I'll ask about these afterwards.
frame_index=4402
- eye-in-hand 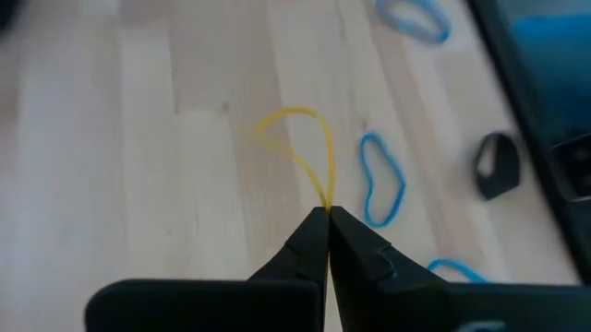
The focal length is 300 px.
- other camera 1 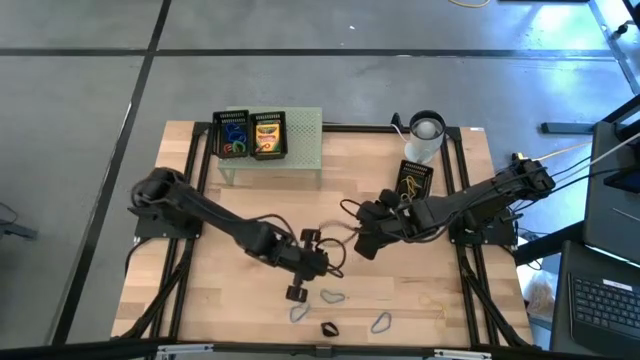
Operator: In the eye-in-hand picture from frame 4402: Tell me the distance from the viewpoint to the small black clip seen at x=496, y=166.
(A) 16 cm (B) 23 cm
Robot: (B)
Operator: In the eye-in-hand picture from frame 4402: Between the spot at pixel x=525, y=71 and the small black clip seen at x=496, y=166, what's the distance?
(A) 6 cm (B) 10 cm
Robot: (B)
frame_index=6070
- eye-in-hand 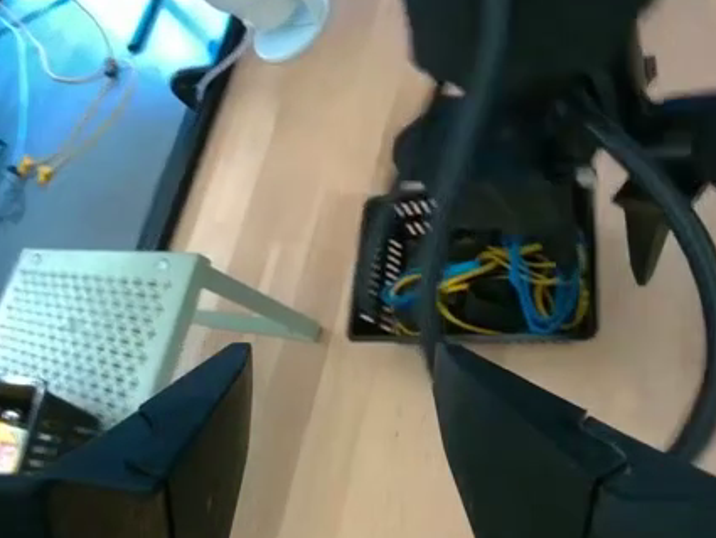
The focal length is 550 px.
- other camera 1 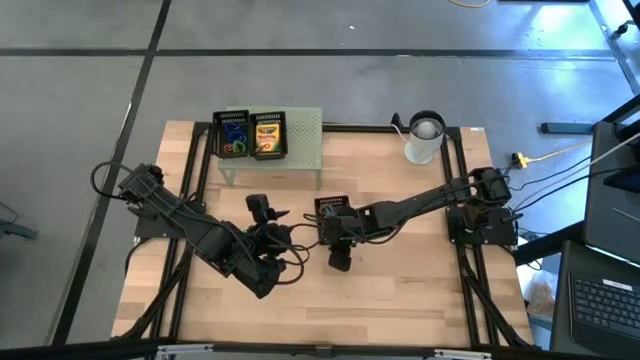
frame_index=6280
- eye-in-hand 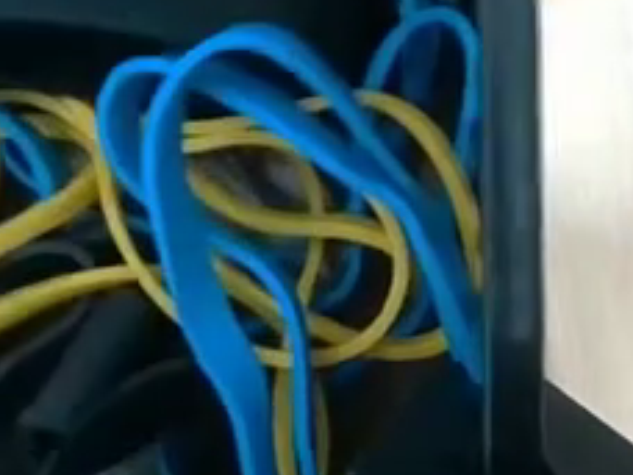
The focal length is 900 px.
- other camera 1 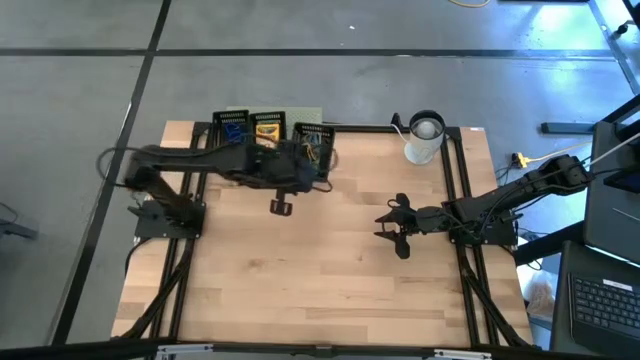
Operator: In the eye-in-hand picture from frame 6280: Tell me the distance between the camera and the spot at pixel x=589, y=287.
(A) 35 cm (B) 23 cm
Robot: (A)
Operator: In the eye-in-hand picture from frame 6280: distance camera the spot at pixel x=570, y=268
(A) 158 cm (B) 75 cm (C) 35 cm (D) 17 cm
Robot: (C)
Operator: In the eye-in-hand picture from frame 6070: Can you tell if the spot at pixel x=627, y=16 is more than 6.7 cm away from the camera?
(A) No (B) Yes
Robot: (B)
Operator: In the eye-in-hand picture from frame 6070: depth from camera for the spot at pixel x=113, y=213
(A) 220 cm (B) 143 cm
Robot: (A)
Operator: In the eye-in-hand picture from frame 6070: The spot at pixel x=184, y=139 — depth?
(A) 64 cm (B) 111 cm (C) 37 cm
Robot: (A)
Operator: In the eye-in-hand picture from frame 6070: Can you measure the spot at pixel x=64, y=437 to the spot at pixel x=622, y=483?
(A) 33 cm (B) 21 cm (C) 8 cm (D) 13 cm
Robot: (A)
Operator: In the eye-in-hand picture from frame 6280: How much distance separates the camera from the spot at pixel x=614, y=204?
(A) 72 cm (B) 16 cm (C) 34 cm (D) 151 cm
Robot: (C)
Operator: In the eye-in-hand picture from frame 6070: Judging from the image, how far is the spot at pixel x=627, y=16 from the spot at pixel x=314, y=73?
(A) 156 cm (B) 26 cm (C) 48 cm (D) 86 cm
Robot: (C)
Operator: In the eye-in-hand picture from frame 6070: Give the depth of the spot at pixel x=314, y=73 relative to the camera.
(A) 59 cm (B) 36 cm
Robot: (A)
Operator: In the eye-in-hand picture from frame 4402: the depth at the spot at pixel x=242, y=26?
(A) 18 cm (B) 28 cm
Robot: (B)
